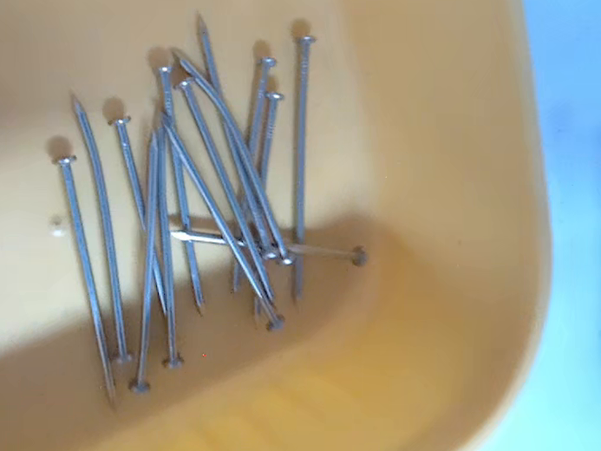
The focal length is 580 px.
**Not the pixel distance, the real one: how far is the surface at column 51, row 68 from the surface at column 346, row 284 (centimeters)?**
about 12.1 cm

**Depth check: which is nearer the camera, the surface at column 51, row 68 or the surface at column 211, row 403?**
the surface at column 51, row 68

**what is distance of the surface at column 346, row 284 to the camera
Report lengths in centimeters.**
about 21.5 cm

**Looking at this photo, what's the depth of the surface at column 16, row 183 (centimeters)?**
about 15.1 cm

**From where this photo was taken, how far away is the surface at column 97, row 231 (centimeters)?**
about 16.5 cm

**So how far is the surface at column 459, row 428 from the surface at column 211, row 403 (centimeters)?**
about 7.3 cm

